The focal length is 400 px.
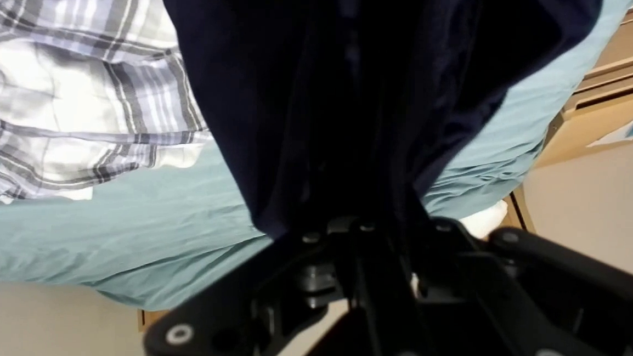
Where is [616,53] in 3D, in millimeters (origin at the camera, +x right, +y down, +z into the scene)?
(767, -319, 1034)

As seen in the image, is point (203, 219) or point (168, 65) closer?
point (168, 65)

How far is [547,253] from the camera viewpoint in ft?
0.372

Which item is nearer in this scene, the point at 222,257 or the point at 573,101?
the point at 573,101

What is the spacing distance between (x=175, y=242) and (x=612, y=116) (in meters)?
1.228

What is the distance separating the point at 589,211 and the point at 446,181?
836 mm

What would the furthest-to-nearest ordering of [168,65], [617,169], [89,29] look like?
[617,169] → [168,65] → [89,29]

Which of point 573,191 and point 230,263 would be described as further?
point 573,191

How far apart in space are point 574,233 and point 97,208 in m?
1.537

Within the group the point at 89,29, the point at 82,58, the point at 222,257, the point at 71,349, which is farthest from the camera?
the point at 71,349

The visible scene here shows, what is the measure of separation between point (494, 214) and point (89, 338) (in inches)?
68.46

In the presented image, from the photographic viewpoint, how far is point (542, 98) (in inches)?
25.34

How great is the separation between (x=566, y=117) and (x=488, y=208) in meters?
0.311

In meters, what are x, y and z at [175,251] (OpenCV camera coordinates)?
(-0.406, 0.211, 1.153)

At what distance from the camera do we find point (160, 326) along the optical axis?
8.6cm

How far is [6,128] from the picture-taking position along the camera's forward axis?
0.320 metres

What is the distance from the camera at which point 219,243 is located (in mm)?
1167

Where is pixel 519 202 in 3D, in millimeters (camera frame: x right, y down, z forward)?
(760, 92, 1518)

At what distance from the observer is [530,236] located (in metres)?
0.121

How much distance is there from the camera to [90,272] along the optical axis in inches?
47.16

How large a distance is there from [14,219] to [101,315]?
139.2 cm

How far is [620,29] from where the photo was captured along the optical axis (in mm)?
1046

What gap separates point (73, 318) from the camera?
170.9 centimetres
